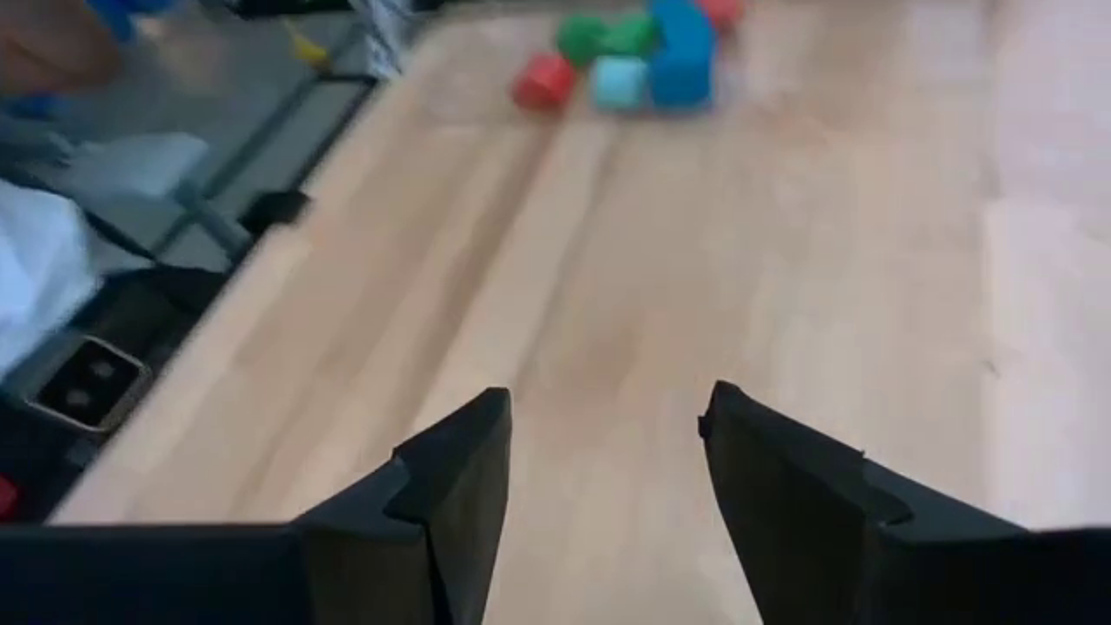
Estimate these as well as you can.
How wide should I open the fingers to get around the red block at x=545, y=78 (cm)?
4cm

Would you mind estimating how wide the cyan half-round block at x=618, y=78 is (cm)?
4cm

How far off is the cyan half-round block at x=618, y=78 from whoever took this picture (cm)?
37cm

